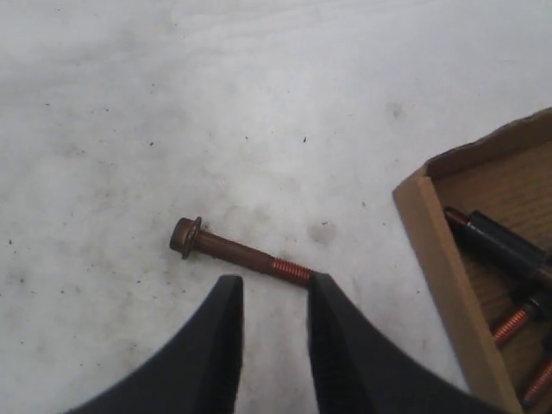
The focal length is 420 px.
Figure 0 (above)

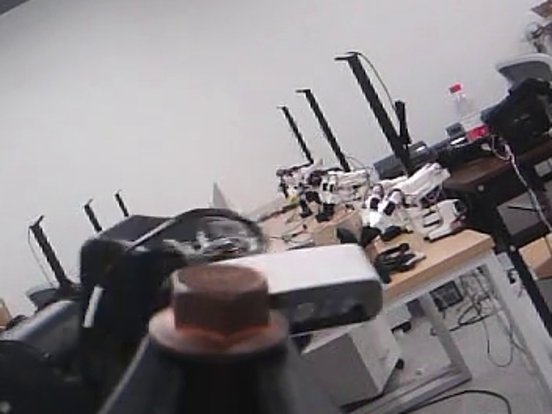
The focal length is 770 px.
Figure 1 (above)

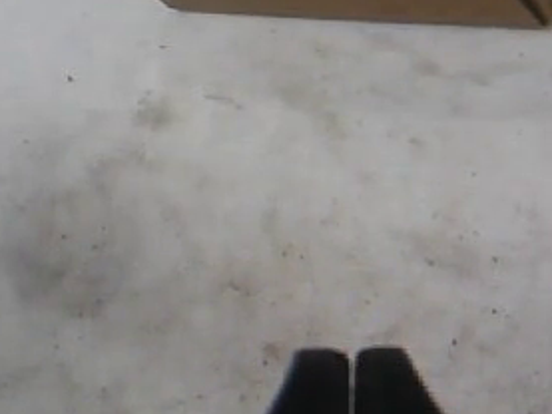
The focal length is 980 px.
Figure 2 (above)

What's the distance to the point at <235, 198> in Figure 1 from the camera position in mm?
5038 mm
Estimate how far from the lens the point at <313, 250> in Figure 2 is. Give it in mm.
301 mm
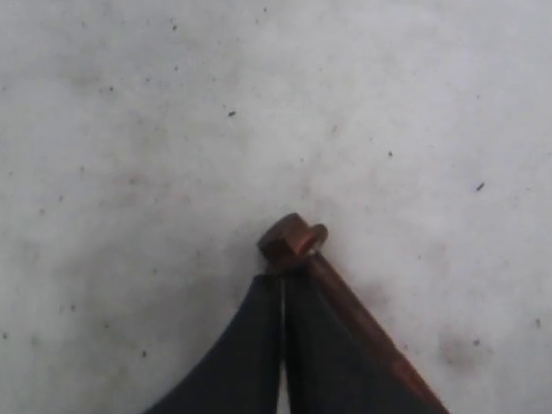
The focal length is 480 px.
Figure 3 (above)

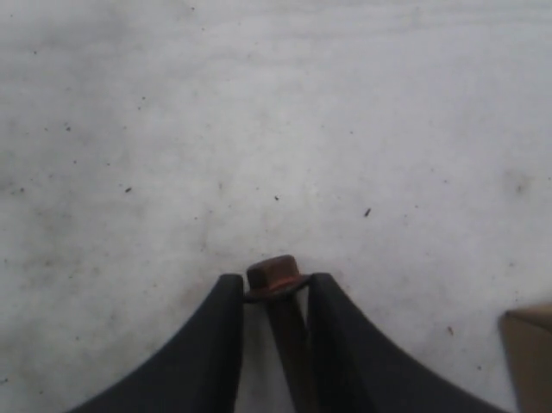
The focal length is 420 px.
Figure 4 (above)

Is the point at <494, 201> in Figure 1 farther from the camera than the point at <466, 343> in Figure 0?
Yep
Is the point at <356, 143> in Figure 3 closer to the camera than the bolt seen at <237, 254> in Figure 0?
Yep
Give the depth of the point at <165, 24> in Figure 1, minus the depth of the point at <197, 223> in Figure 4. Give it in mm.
4851 mm
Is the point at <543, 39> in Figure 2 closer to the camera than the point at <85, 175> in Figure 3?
Nope
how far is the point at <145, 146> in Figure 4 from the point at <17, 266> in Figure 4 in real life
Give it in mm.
53 mm
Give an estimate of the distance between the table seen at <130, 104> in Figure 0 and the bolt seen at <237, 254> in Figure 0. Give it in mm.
93 mm
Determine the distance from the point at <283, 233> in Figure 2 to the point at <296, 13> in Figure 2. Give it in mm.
77 mm
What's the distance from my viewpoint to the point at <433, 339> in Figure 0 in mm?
198 mm
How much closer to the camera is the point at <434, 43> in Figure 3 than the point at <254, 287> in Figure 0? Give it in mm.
56 mm
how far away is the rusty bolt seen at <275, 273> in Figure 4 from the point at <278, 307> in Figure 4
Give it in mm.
10 mm
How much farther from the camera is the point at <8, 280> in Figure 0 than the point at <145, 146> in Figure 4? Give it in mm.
56 mm
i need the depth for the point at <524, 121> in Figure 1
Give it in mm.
2075 mm
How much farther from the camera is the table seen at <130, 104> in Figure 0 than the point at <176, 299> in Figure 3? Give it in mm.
82 mm
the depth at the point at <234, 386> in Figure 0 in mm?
98 mm
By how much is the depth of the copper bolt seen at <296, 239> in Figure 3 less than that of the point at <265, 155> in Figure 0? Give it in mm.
92 mm
